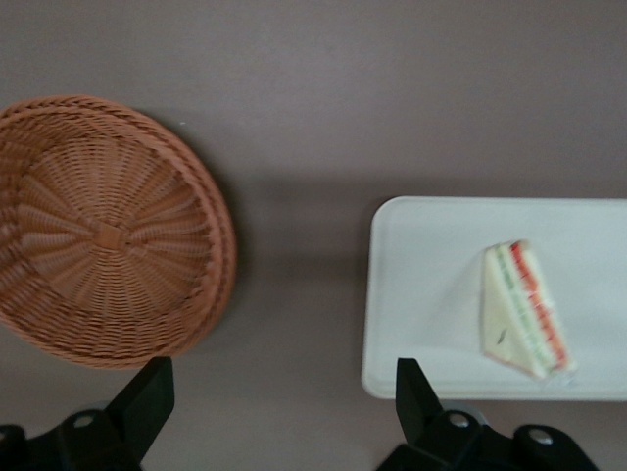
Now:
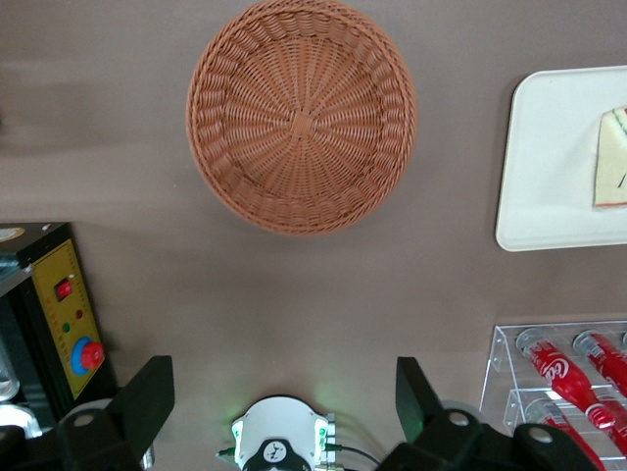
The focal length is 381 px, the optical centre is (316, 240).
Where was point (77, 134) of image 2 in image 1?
out of view
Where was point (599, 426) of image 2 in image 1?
out of view
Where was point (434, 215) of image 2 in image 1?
[287, 347]
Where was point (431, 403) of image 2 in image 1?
on the gripper
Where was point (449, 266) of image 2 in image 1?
[310, 406]
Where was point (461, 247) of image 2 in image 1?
[324, 386]
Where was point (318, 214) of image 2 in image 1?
[132, 342]
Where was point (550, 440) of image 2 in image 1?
on the gripper
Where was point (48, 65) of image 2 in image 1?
out of view
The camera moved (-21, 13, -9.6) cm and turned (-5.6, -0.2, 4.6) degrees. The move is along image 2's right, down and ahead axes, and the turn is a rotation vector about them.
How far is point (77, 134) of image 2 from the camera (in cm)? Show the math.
Same point in image 1: out of view, so can't triangulate
Depth ~ 53.5 cm
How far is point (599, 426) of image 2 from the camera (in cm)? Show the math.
Same point in image 1: out of view, so can't triangulate
Depth ~ 53.9 cm
